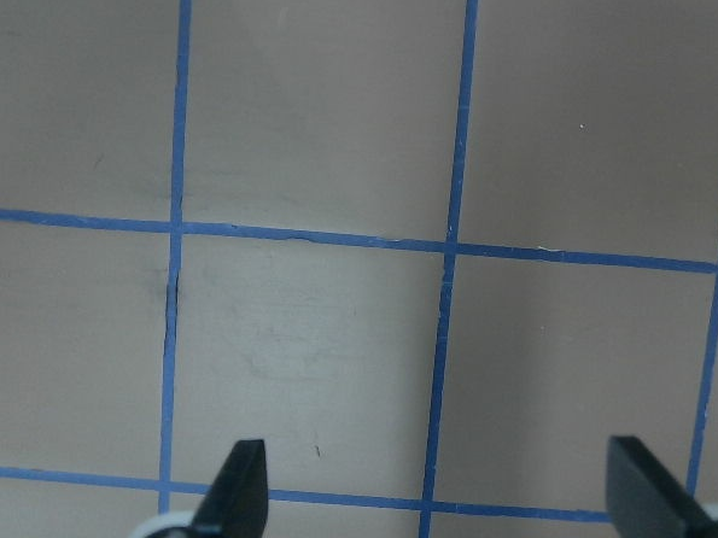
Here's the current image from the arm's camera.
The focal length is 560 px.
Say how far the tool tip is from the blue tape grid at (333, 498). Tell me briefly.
Distance is 39.7 cm.
